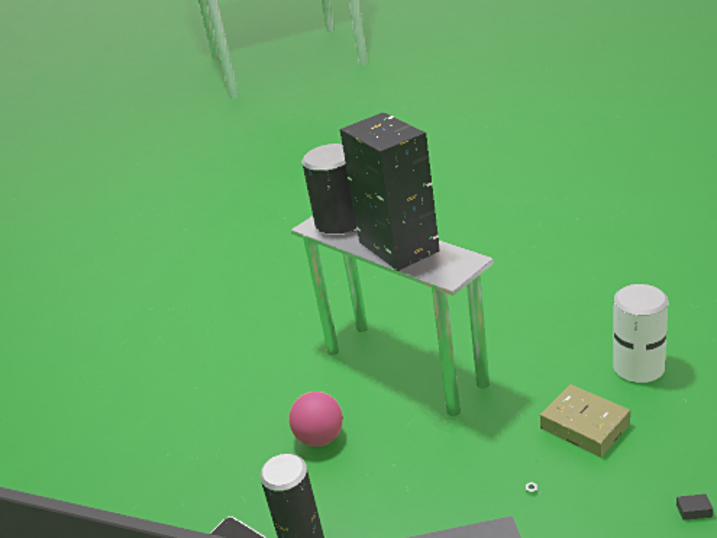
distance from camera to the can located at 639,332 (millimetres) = 1105
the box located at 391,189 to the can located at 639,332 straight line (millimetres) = 380
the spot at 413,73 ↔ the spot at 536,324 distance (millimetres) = 1145
